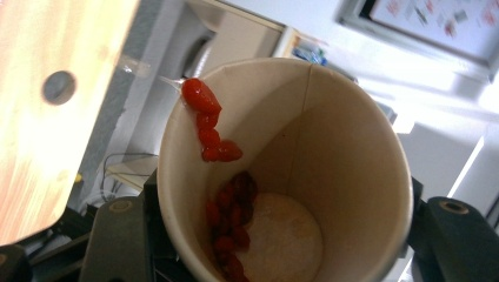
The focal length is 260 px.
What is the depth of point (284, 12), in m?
1.34
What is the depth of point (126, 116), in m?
1.54
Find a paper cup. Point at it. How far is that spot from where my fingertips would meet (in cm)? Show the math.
Where the fingertips would meet: at (269, 155), depth ≈ 11.2 cm
Paper cup: at (307, 126), depth ≈ 12.3 cm
Ahead = object depth − fingertip depth = 12.3 − 11.2 = 1.1 cm
Right of the fingertips ≈ 2.0 cm
Down from the fingertips ≈ -1.4 cm
Straight-line distance = √(ahead² + right² + down²) = √(1.1² + 2.0² + (-1.4)²) = 2.7 cm
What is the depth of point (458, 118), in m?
1.52
